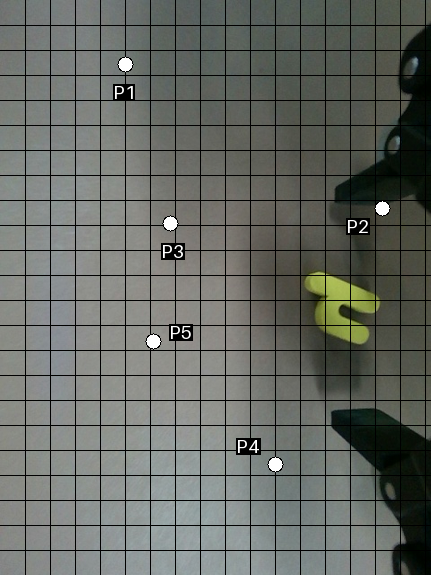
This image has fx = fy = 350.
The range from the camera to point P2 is 15.7 centimetres.
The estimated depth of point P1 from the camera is 14.2 centimetres.
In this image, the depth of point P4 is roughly 15.0 centimetres.
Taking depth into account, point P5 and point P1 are 11.5 centimetres apart.
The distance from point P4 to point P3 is 11.3 centimetres.
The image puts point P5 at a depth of 14.3 centimetres.
